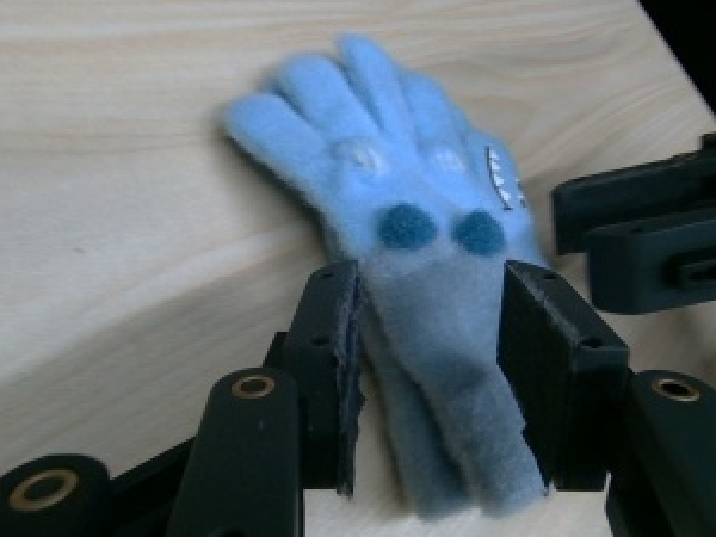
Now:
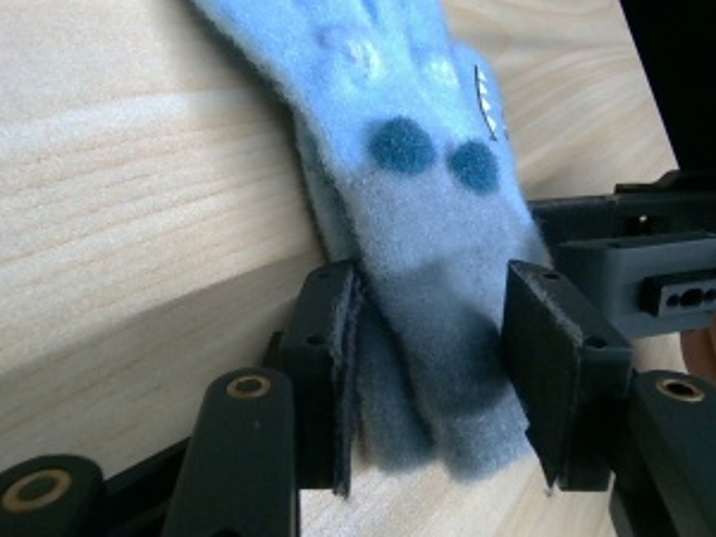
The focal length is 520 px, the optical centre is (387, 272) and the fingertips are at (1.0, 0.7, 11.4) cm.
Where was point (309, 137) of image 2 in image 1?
[329, 231]
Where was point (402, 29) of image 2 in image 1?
[408, 131]
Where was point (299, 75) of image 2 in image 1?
[317, 183]
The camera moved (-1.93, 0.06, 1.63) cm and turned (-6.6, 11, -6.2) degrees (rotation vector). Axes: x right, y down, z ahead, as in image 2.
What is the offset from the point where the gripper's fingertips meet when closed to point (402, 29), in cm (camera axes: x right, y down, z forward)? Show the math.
Match in image 1: (408, 131)
Lens distortion: small
Without the rotation = (408, 131) rotated by (6.6, -11, 6.2) degrees = (326, 61)
Shift in x = 326 − 402 = -76 px
Pixels from centre = 326 − 387 = -61 px
Depth = (focal length × move right − pixels from centre × move ahead) / shift = (520 × (-1.93) − (-61) × 1.63) / (-76) = (-1003.6 − (-99.43)) / (-76) = -904.17 / (-76) = 11.9 cm
Right of the camera = (x − centre x) × depth / focal length = (402 − 387) × 11.9 / 520 = 0.3 cm
Down from the camera = (y − centre y) × depth / focal length = (29 − 272) × 11.9 / 520 = -5.6 cm
From the fingertips = (right, down, depth) − fingertips = (0.3, -5.6, 11.9) − (1.0, 0.7, 11.4) = (-0.7, -6.3, 0.5) cm
If I closed now, would that point be between the fingertips? no
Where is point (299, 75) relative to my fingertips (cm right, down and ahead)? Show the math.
Match in image 1: (317, 183)
Lens distortion: small
Without the rotation = (317, 183) rotated by (6.6, -11, 6.2) degrees = (222, 101)
Shift in x = 222 − 299 = -77 px
Pixels from centre = 222 − 387 = -165 px
Depth = (focal length × move right − pixels from centre × move ahead) / shift = (520 × (-1.93) − (-165) × 1.63) / (-77) = (-1003.6 − (-268.95)) / (-77) = -734.65 / (-77) = 9.5 cm
Right of the camera = (x − centre x) × depth / focal length = (299 − 387) × 9.5 / 520 = -1.6 cm
Down from the camera = (y − centre y) × depth / focal length = (75 − 272) × 9.5 / 520 = -3.6 cm
From the fingertips = (right, down, depth) − fingertips = (-1.6, -3.6, 9.5) − (1.0, 0.7, 11.4) = (-2.6, -4.3, -1.9) cm
If I closed now, would that point be between the fingertips? no
